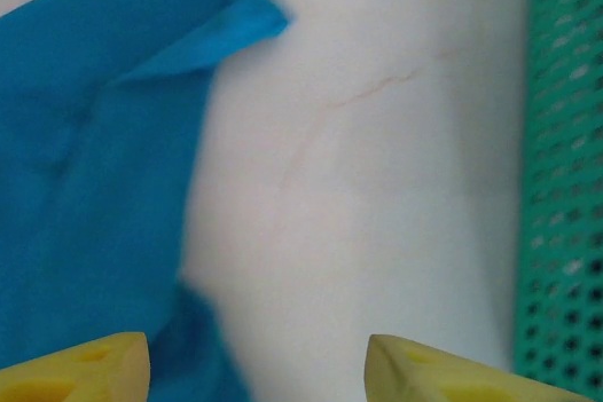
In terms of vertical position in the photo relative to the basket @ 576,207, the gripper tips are further down.
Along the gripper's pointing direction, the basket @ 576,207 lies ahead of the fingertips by 95 mm.
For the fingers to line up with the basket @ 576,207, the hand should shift 132 mm right.
